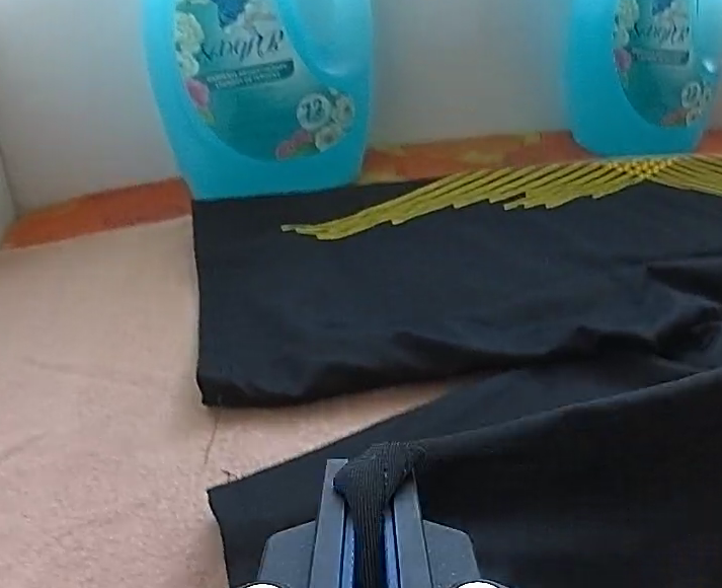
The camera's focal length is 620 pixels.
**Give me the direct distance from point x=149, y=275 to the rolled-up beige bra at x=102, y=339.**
No rolled-up beige bra in view.

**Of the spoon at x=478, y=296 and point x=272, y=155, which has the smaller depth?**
Not visible.

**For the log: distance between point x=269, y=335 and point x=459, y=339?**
About 92 mm.

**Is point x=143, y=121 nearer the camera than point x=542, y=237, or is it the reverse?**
Point x=542, y=237.

